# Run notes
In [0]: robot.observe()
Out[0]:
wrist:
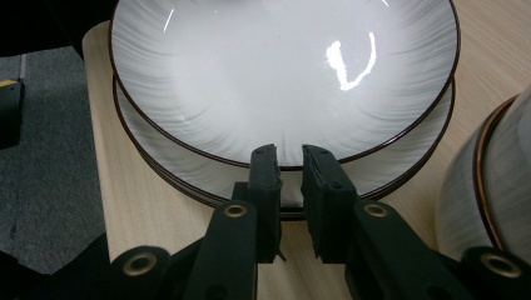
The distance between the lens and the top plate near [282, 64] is 18 cm.
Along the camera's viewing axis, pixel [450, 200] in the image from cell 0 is 10 cm out.
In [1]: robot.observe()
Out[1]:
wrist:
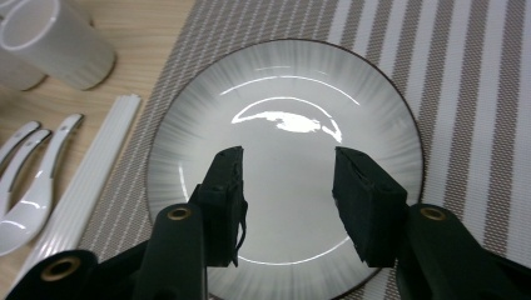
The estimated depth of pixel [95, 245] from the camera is 22 cm.
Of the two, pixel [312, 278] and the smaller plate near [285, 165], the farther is the smaller plate near [285, 165].
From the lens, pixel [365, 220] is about 7 cm away.
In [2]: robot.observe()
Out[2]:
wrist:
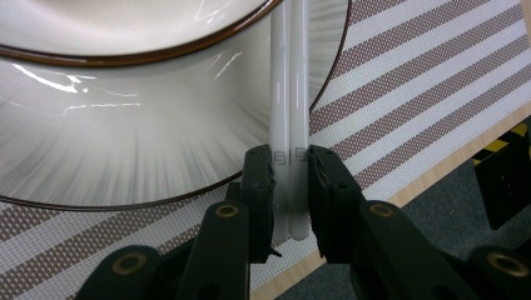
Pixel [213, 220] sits 7 cm from the camera.
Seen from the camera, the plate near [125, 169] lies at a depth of 10 cm.
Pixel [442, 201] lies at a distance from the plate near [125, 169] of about 120 cm.
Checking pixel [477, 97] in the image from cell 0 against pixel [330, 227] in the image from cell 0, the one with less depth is pixel [330, 227] in the image from cell 0.
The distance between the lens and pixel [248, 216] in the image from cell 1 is 19 cm.
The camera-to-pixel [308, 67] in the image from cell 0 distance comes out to 18 cm.
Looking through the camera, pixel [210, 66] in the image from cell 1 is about 21 cm away.
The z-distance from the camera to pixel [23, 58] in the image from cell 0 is 113 cm.
